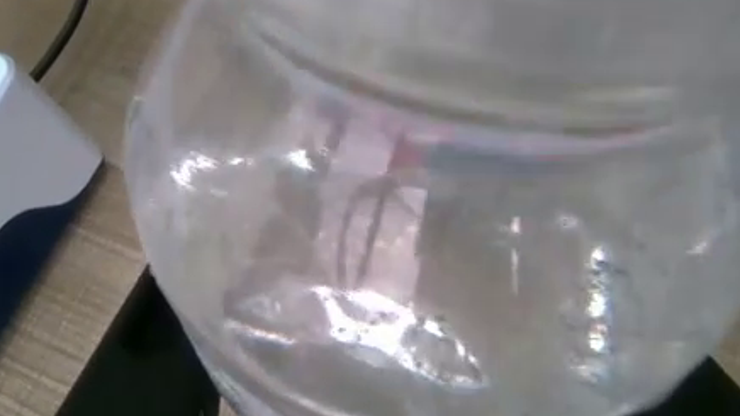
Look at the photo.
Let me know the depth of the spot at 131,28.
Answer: 26.1 centimetres.
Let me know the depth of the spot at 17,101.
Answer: 16.5 centimetres.
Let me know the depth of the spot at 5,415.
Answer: 18.8 centimetres.
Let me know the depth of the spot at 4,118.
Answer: 16.2 centimetres.
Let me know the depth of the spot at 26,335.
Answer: 20.0 centimetres.
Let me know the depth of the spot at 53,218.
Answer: 19.5 centimetres.
